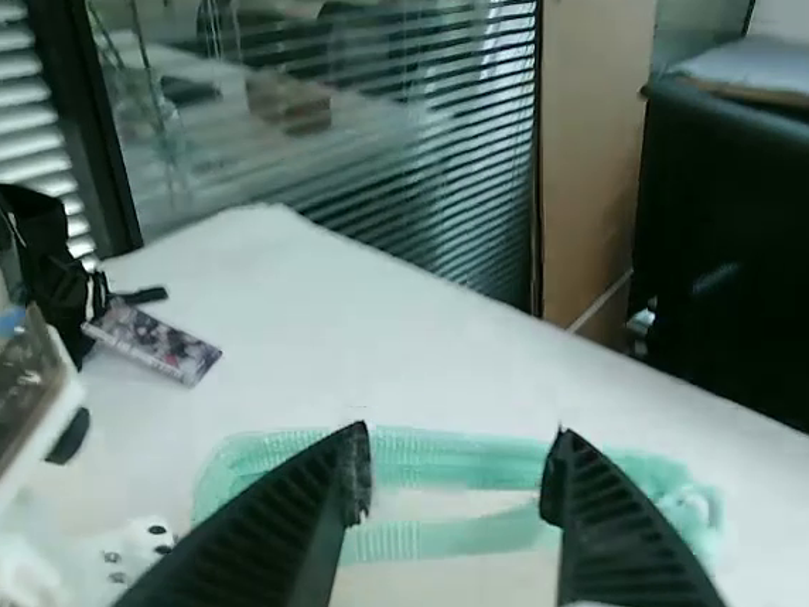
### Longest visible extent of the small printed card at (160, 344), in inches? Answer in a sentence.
The physical length of the small printed card at (160, 344) comes to roughly 3.7 inches.

